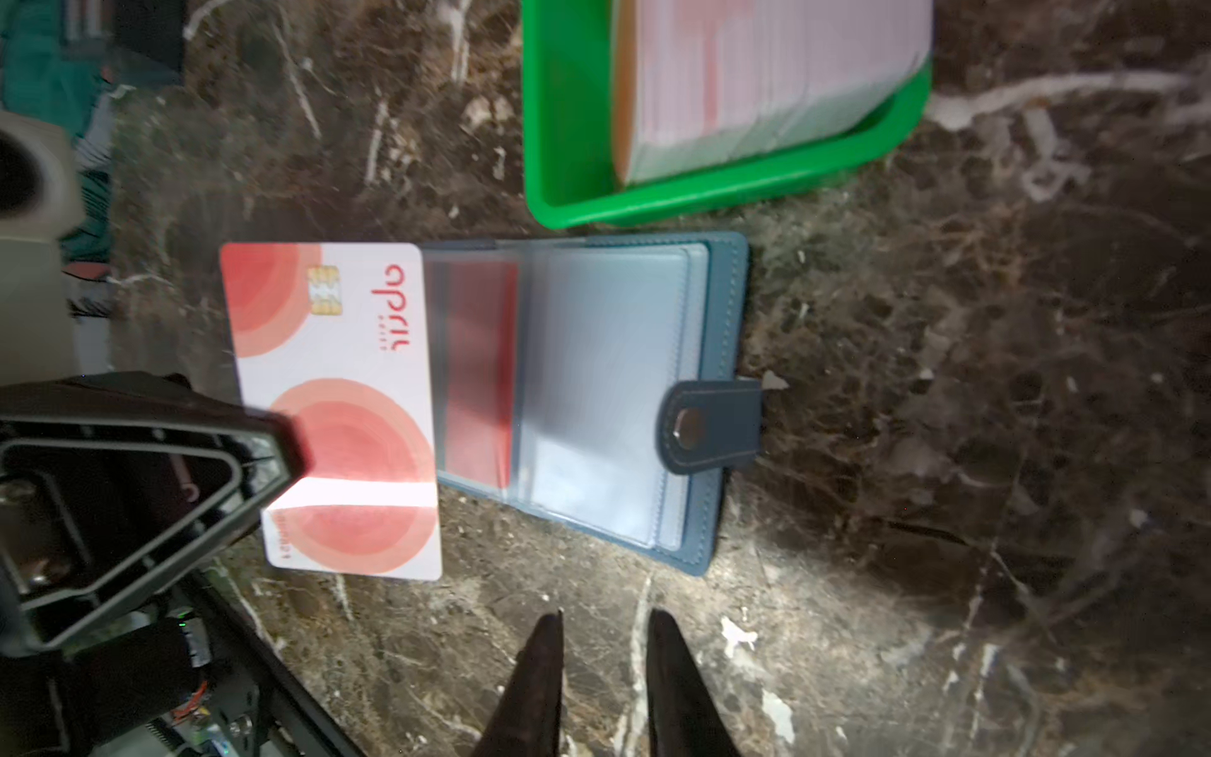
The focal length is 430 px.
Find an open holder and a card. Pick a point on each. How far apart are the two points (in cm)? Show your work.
Open holder: pixel (603, 393), depth ~ 15.5 cm
Card: pixel (340, 393), depth ~ 10.2 cm
Gap across the image ~ 6.4 cm
Depth gap = 15.5 - 10.2 = 5.3 cm
Total distance = sqrt(gap across the image**2 + depth gap**2) = sqrt(6.4**2 + 5.3**2) = 8.3 cm
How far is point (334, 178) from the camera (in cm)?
23.9
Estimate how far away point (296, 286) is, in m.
0.098
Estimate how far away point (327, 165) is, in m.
0.242
